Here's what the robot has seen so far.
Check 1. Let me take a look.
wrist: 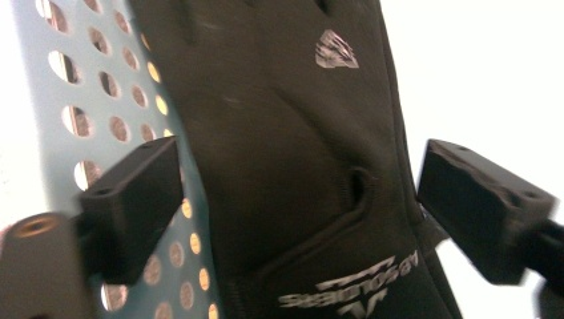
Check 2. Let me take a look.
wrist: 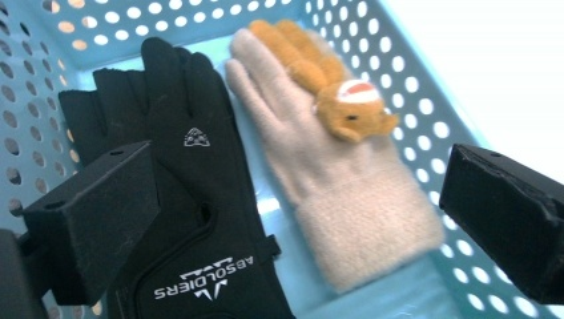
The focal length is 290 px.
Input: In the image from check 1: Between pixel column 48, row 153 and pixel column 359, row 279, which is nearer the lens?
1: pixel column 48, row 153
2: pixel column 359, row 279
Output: 1
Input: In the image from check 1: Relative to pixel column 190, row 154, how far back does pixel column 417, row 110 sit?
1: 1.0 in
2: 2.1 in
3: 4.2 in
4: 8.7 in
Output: 1
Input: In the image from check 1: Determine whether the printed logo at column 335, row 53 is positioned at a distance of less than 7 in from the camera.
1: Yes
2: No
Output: 1
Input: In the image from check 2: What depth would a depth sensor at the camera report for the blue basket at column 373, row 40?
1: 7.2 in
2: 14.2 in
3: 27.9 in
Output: 1
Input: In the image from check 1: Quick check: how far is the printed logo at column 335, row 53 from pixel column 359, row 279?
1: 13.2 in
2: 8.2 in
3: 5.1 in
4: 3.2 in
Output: 4
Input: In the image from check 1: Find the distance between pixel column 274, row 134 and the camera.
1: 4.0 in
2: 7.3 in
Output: 1
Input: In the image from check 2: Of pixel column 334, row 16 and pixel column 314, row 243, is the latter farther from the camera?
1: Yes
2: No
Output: 2
